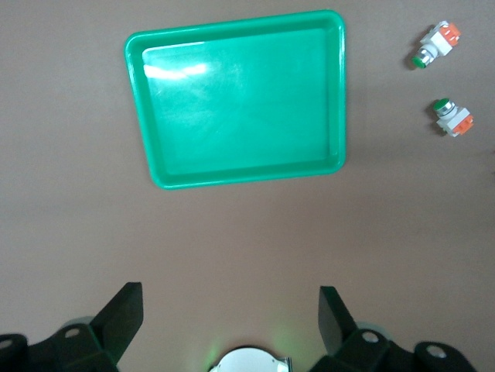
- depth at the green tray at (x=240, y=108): 50.4 cm
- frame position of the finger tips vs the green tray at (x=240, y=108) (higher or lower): lower
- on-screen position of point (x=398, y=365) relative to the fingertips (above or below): below
